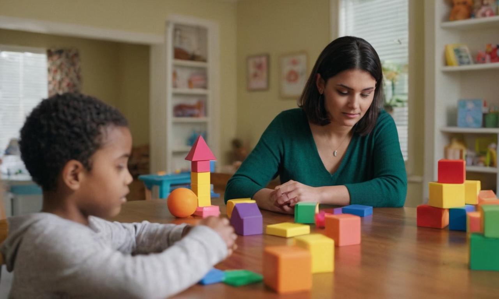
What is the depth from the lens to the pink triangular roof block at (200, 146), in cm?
160.0
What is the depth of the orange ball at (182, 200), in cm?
151.7
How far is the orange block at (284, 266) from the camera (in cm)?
83.2
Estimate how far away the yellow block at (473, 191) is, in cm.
155.6
